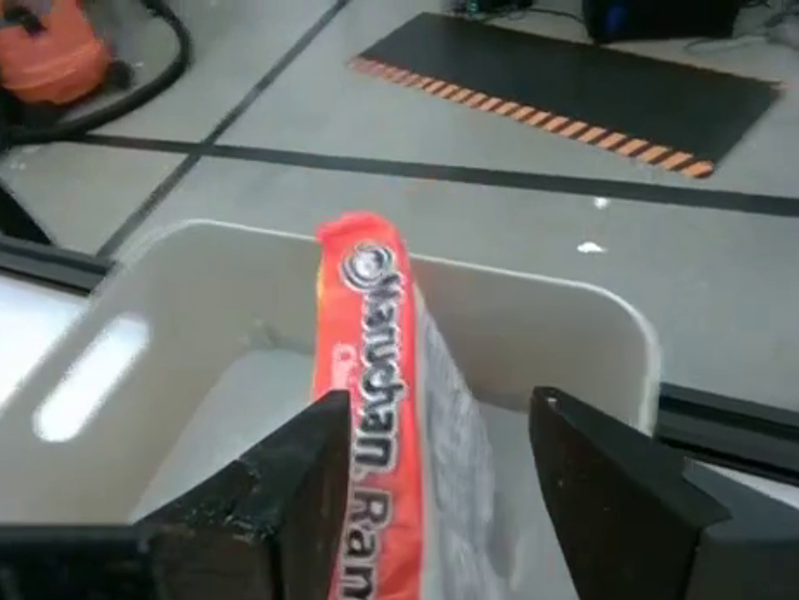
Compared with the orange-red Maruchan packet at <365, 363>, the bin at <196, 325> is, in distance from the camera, farther.
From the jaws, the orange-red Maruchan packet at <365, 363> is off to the left as seen in the photo.
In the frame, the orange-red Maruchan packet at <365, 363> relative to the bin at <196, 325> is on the right.
